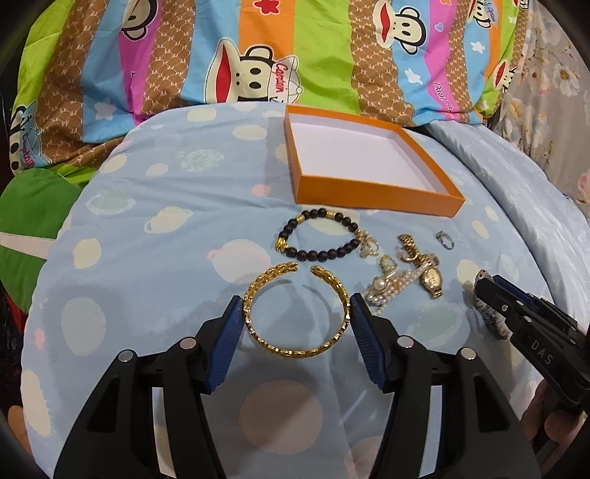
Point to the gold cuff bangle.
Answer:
(295, 313)

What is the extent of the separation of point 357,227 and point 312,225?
0.040 meters

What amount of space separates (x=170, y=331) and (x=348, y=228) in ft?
0.539

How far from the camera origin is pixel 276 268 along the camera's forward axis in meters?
0.139

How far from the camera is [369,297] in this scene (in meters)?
0.153

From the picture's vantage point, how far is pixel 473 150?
1.228ft

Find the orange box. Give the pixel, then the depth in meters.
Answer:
(372, 192), 0.202 meters

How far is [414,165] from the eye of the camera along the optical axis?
0.311 m

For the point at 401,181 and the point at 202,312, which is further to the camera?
the point at 401,181

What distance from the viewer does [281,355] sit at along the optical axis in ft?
0.353

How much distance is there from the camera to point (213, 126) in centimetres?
29.6

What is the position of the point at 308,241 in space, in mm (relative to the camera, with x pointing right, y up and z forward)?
(11, -2, 186)

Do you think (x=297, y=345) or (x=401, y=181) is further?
(x=401, y=181)

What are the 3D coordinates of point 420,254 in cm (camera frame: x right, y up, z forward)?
(11.9, -1.4, 19.1)

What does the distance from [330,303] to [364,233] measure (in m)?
0.074

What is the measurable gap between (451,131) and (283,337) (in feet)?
1.928

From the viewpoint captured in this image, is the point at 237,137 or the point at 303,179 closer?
the point at 303,179

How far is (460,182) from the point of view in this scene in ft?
1.046

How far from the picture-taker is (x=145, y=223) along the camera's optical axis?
171 millimetres
